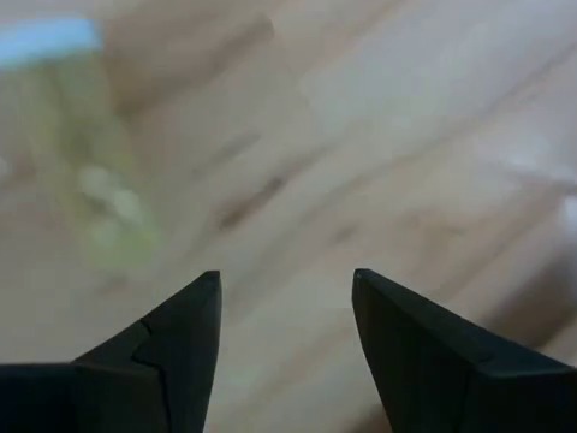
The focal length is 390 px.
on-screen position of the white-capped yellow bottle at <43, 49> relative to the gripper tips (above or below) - above
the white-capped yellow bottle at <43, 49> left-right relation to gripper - left
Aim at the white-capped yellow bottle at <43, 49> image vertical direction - up
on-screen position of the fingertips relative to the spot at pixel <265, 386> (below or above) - above
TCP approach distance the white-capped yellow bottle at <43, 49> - 19 mm
